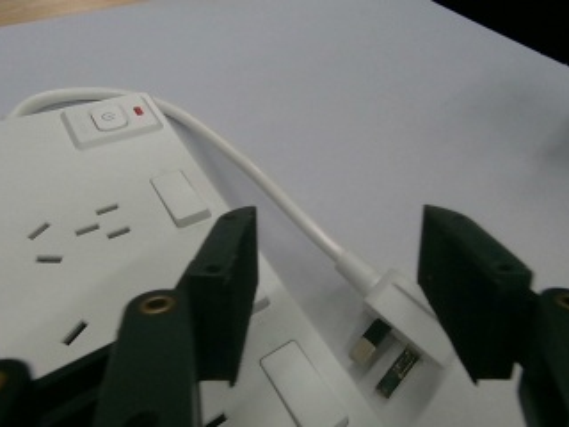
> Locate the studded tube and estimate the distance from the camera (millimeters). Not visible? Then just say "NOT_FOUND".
NOT_FOUND
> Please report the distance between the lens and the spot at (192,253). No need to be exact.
143 millimetres.
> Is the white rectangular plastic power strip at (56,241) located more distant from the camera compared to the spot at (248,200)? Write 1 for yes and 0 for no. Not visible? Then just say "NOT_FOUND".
0.
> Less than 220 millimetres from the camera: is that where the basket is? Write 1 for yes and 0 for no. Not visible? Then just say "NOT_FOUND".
NOT_FOUND
